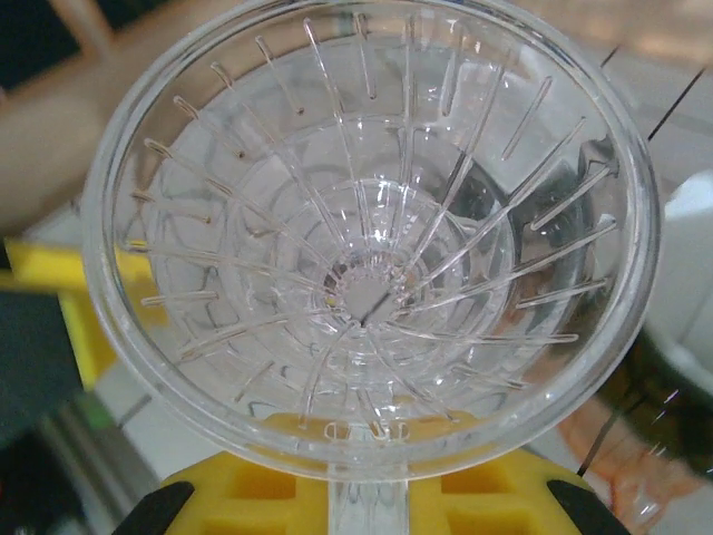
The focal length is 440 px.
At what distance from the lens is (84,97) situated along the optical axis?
0.569 m

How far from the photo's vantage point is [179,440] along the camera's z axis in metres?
0.356

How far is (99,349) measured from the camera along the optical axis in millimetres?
158

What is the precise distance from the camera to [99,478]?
347mm

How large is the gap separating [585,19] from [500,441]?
665mm

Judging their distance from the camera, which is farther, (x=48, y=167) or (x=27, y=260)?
(x=48, y=167)

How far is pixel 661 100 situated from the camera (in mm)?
493

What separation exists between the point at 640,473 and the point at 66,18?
72.6 centimetres

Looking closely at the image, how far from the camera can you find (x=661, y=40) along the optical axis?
523mm

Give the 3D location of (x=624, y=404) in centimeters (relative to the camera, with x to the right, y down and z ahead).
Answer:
(14.2, 7.0, 23.1)

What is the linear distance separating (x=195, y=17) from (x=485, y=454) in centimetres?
72.6

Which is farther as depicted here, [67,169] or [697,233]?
[67,169]

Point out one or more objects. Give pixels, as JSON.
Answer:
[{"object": "empty clear dripper", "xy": [368, 245]}]

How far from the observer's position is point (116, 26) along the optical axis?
21.98 inches

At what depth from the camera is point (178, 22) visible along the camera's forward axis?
0.611 meters

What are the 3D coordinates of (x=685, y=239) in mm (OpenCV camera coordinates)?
(151, -15, 200)

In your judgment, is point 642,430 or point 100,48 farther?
point 100,48
